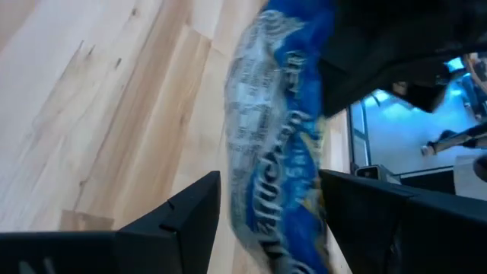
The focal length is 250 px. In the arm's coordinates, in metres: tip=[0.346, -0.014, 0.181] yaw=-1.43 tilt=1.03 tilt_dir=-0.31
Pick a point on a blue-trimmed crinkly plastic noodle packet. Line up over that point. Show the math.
Blue-trimmed crinkly plastic noodle packet: pixel (275, 121)
Where the gripper would land: (268, 182)
Gap right in the image: about -0.014 m (measured parallel to the ground, though from here the point appears right of the landing spot)
Gap up in the image: about 0.015 m
Image right, in the arm's axes = (cos(yaw), sin(yaw)) = (cos(-1.43), sin(-1.43)) = (0.140, -0.990)
Image up, in the arm's axes = (-sin(yaw), cos(yaw)) = (0.990, 0.140)
Move = gap right * image right + gap up * image up = -0.014 * (0.140, -0.990) + 0.015 * (0.990, 0.140) = (0.013, 0.016) m
New position = tip + move = (0.346, -0.014) + (0.013, 0.016) = (0.359, 0.002) m
Length of the move = sqrt(0.013^2 + 0.016^2) = 0.021 m
Lined up before the move (within 0.02 m)? 0.021 >= 0.02, so no
